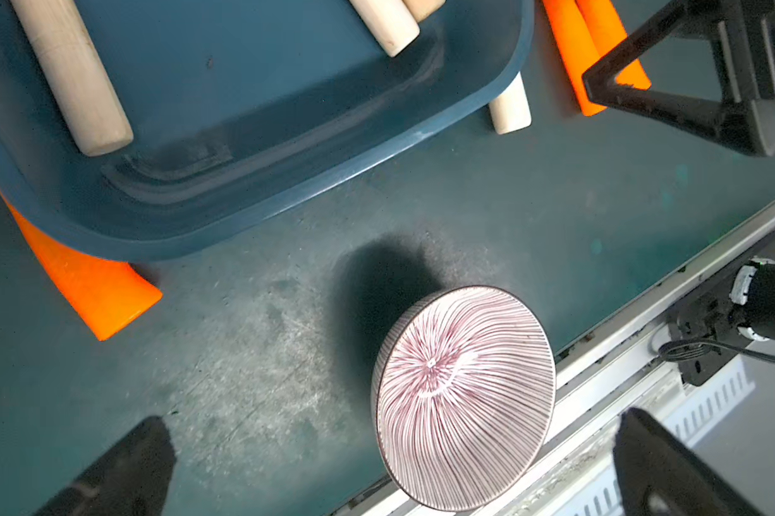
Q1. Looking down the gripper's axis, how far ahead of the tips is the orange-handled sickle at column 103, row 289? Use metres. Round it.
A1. About 0.10 m, forward only.

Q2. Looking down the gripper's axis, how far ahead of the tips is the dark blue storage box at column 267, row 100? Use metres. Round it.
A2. About 0.18 m, forward only.

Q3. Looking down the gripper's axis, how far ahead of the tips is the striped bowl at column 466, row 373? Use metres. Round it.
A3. About 0.14 m, forward only.

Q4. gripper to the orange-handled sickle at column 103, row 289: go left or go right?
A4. Easy: left.

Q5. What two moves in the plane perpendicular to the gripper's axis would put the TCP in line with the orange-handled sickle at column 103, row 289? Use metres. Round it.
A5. It's 0.13 m to the left and 0.03 m down in the gripper's frame.

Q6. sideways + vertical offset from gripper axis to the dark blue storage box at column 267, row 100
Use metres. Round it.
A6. In the tool frame, pointing the fingers straight at the dark blue storage box at column 267, row 100 calls for a shift of 0.06 m to the left and 0.03 m up.

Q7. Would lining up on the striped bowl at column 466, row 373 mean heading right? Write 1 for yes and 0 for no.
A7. 1

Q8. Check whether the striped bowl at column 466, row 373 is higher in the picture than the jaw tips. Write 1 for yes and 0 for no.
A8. 1.

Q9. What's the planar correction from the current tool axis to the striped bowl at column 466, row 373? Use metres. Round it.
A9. The sideways and vertical offset from the gripper's axis to the striped bowl at column 466, row 373 is 0.06 m to the right and 0.12 m down.

